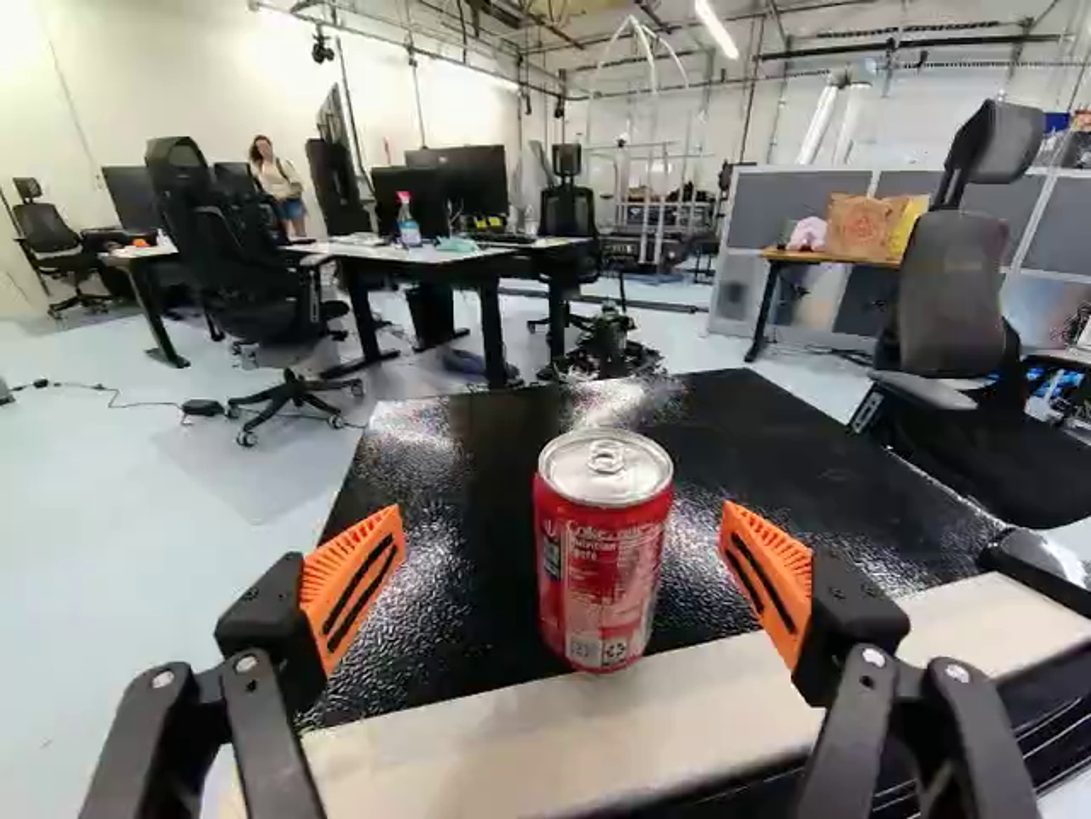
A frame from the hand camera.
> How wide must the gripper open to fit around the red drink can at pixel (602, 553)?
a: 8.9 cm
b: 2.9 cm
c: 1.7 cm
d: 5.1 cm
d: 5.1 cm
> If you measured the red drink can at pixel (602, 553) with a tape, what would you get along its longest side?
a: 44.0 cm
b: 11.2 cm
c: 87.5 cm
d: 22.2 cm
b: 11.2 cm
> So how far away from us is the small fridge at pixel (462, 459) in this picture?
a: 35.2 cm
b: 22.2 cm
a: 35.2 cm
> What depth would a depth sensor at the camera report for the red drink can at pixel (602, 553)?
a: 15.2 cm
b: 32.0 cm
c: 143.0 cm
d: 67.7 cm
a: 15.2 cm
